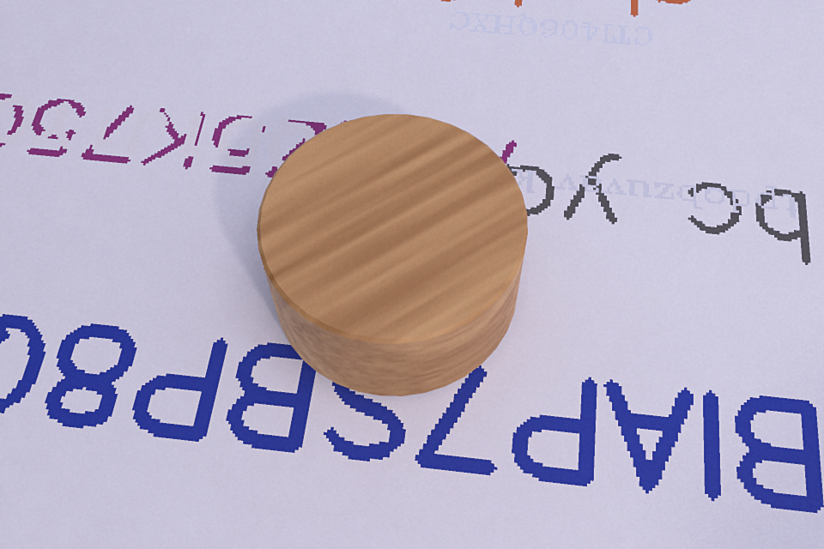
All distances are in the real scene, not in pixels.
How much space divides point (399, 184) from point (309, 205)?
0.063ft

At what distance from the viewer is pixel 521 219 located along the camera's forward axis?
0.666ft

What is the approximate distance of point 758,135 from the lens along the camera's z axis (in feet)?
0.810

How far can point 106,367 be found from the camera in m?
0.219

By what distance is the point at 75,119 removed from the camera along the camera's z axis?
0.826 feet

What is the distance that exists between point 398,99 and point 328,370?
79 millimetres

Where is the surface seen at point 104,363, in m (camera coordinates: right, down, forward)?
(-0.067, 0.019, 0.219)

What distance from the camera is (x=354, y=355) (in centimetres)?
19.8

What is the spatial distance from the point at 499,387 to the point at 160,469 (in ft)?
0.239

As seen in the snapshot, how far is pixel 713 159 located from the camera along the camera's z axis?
243 millimetres

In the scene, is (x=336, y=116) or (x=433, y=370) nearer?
(x=433, y=370)

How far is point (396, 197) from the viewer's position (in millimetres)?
206

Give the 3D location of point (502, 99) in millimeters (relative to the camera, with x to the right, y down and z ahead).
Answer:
(23, -44, 253)

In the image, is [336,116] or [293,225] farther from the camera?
[336,116]

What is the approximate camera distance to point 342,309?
7.62 inches

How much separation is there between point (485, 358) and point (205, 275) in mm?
67

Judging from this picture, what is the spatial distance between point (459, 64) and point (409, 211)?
0.070 metres

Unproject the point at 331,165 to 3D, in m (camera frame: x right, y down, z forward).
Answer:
(-0.017, -0.023, 0.210)

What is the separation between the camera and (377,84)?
0.256m

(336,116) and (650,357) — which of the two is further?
(336,116)
